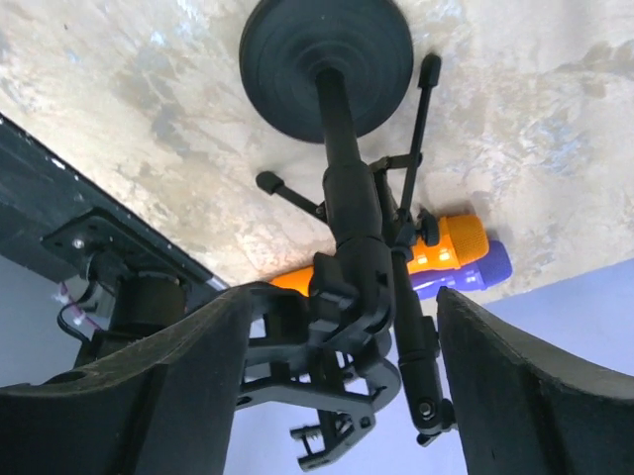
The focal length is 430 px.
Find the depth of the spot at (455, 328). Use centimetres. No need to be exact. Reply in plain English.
In this image, the depth of the spot at (455, 328) is roughly 12 centimetres.
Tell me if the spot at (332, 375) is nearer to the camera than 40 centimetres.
Yes
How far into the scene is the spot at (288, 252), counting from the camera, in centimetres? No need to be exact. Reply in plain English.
The camera sees the spot at (288, 252) at a depth of 43 centimetres.
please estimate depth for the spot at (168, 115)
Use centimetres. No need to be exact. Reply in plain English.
Looking through the camera, the spot at (168, 115) is about 30 centimetres away.
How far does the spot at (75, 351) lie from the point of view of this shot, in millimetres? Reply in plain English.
In camera coordinates, the spot at (75, 351) has a depth of 537 millimetres.
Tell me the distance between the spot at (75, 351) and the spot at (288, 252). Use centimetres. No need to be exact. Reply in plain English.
The distance separating the spot at (75, 351) and the spot at (288, 252) is roughly 31 centimetres.
